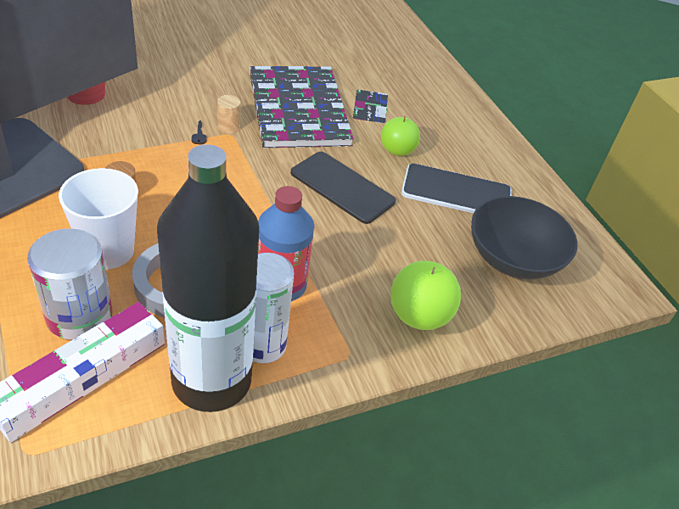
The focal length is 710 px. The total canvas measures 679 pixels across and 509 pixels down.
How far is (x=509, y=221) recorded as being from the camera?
39.49 inches

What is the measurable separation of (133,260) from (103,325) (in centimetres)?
13.8

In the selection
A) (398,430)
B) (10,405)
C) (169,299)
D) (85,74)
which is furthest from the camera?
(398,430)

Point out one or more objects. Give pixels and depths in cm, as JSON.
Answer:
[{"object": "card", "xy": [370, 106], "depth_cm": 118.8}, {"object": "cylinder", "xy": [228, 114], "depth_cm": 106.7}, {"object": "phone", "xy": [343, 187], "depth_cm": 102.6}, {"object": "bowl", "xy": [523, 237], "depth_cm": 100.0}]

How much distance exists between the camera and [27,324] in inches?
31.84

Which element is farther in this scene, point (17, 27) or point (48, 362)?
point (17, 27)

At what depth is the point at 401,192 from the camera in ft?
3.414

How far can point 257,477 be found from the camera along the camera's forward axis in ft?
4.514

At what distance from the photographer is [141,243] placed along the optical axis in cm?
91.5

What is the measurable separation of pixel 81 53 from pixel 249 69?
314mm

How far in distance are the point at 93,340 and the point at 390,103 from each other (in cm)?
66.0

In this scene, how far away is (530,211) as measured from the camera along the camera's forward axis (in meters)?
0.997

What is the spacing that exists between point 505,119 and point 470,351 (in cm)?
51.1

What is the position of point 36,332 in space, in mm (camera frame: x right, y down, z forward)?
(-341, 87, 803)

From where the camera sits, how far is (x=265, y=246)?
2.675 feet

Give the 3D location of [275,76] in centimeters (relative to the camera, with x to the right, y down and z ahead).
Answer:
(-10.7, -29.7, 119.3)

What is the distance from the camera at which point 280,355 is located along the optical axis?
809 millimetres

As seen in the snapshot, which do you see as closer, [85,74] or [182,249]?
[182,249]
